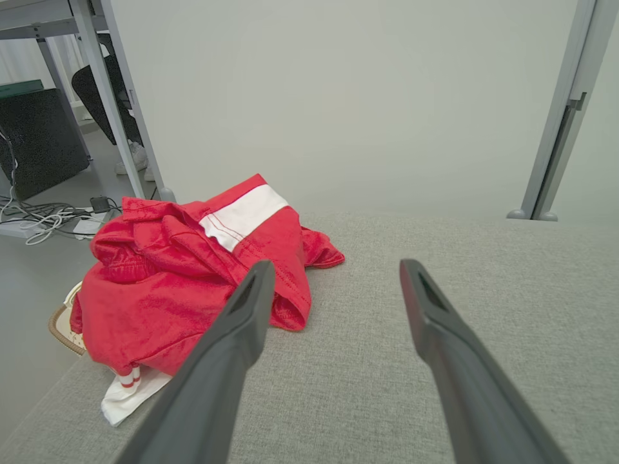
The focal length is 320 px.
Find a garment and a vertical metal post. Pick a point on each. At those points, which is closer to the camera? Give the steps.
Garment: pixel (177, 252), depth: about 27.2 cm
Vertical metal post: pixel (97, 65), depth: about 92.6 cm
Compare the depths: 27.2 < 92.6
Closer to the camera: garment
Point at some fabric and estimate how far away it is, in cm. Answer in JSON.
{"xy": [610, 313], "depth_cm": 27.6}
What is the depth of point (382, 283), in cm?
32.8
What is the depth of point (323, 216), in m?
0.49
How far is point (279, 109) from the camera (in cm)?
75.2
